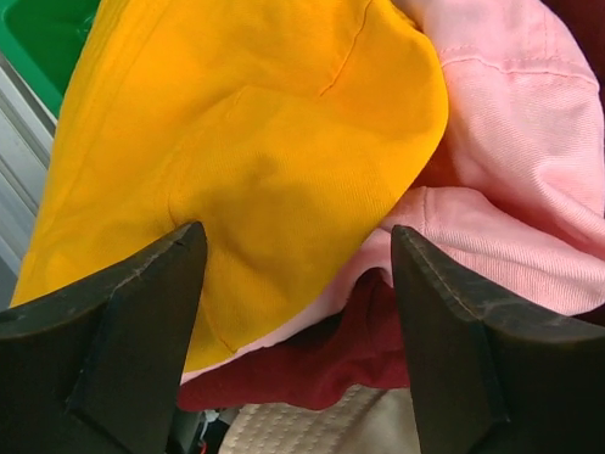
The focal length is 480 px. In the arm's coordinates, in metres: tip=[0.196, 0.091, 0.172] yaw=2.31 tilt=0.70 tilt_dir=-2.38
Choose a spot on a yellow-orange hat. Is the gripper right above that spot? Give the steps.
Yellow-orange hat: at (256, 97)
Where the gripper would land: (296, 235)
Gap right in the picture ≈ -0.015 m
Gap up in the picture ≈ 0.042 m
Picture right, in the arm's axes = (cos(yaw), sin(yaw)) = (cos(2.31), sin(2.31)) = (-0.674, 0.739)
Picture up, in the arm's axes = (-sin(yaw), cos(yaw)) = (-0.739, -0.674)
Move = gap right × picture right + gap up × picture up = -0.015 × (-0.674, 0.739) + 0.042 × (-0.739, -0.674) = (-0.021, -0.039) m
Goal = tip + move = (0.196, 0.091) + (-0.021, -0.039) = (0.175, 0.052) m
Distance to move = √((-0.021)² + (-0.039)²) = 0.044 m
Lined up (within 0.02 m)? 0.044 ≥ 0.02, so no
